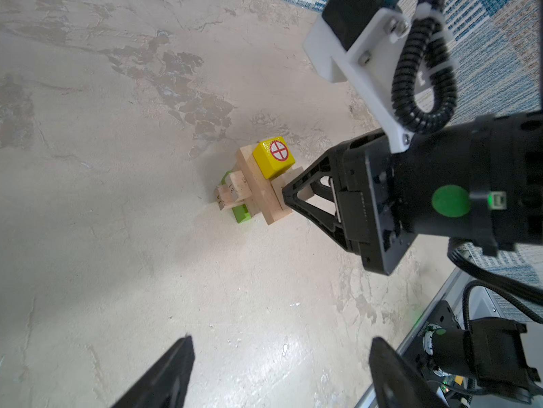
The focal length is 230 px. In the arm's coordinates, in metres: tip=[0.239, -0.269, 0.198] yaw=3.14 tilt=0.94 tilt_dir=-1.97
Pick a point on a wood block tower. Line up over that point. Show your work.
Wood block tower: pixel (262, 187)
Going straight down, the gripper lands at: (196, 307)
Offset right in the picture ≈ 0.029 m
Offset up in the picture ≈ 0.100 m
Picture right, in the arm's axes = (cos(yaw), sin(yaw)) = (cos(3.14), sin(3.14)) = (-1.000, 0.002)
Picture up, in the arm's axes = (-sin(yaw), cos(yaw)) = (-0.002, -1.000)
Move = offset right × picture right + offset up × picture up = 0.029 × (-1.000, 0.002) + 0.100 × (-0.002, -1.000) = (-0.029, -0.100) m
New position = tip + move = (0.239, -0.269) + (-0.029, -0.100) = (0.210, -0.369) m
Distance to move = √((-0.029)² + (-0.100)²) = 0.104 m
Already lined up (within 0.02 m)? 0.104 ≥ 0.02, so no
